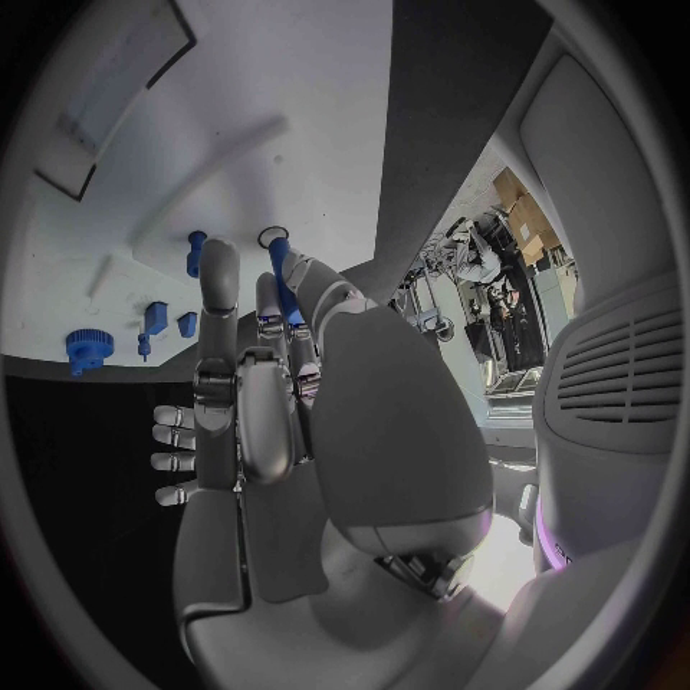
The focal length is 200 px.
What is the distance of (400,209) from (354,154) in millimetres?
83

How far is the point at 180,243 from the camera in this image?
0.287 ft

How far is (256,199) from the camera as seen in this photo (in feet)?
0.299

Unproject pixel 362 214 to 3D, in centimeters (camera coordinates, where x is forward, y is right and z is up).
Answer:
(14.6, 1.9, 8.5)

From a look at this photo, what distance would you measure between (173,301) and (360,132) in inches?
6.90

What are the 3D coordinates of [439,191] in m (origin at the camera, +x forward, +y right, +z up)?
(0.147, 0.093, 0.115)

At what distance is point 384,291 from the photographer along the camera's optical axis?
37.7cm

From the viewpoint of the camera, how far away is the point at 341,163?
94 mm

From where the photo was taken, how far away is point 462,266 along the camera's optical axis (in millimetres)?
2176

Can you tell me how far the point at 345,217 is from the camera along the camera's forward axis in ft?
0.460

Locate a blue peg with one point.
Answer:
(281, 281)

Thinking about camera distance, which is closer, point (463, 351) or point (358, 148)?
point (358, 148)

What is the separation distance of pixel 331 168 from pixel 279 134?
0.123 ft

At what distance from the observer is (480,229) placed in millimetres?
1953

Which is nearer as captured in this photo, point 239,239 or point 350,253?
point 239,239

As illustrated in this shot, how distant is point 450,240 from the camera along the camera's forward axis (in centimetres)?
209.6

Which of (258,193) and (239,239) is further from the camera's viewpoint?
(239,239)
